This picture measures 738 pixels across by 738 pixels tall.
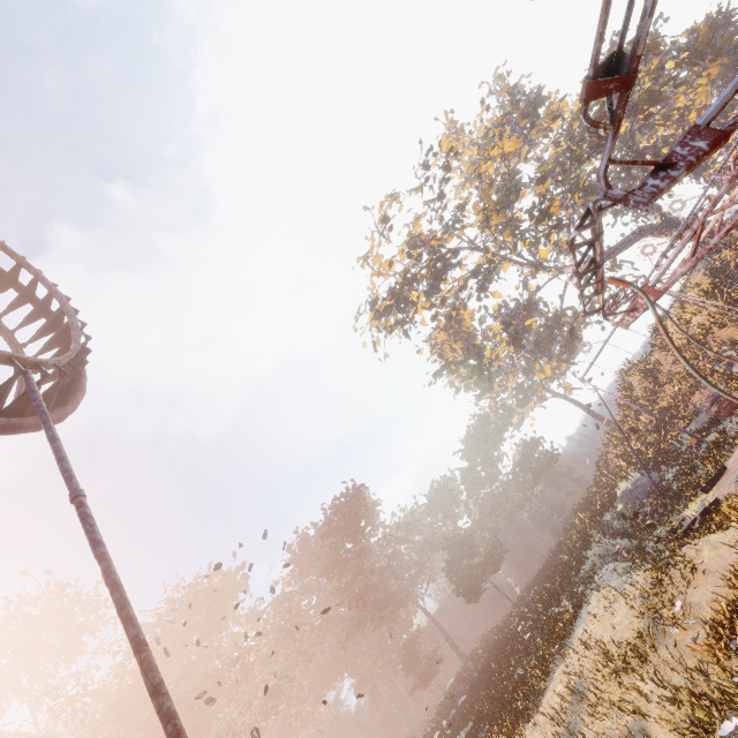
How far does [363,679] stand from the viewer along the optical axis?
59.2 metres

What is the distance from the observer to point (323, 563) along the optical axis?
68.9 m

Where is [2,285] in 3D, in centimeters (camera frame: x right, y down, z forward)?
(-1305, -298, 1316)

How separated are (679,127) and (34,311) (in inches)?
2482

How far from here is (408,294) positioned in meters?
32.6

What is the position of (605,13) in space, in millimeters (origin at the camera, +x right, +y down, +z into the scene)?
(855, -1284, 1332)

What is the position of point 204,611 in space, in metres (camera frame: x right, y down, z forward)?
(-24.90, 36.78, 55.91)

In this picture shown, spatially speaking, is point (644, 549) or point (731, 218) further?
point (731, 218)

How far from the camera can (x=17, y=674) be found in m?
43.1

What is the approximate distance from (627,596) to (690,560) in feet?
7.02

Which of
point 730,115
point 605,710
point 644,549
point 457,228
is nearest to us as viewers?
point 605,710

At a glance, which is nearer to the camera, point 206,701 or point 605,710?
point 605,710

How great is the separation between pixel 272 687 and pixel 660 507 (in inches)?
1976

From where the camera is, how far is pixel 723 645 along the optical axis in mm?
6465

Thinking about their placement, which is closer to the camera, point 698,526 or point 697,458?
point 698,526

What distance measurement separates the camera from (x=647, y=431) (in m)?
29.4

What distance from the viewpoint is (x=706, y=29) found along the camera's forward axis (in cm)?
3988

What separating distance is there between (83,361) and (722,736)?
47.2 ft

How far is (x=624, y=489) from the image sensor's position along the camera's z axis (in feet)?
76.1

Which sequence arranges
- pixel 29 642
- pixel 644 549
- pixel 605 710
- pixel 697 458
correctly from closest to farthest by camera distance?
pixel 605 710, pixel 644 549, pixel 697 458, pixel 29 642

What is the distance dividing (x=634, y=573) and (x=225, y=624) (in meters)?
60.2

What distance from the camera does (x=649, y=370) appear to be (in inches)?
1202

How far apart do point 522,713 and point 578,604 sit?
419 centimetres
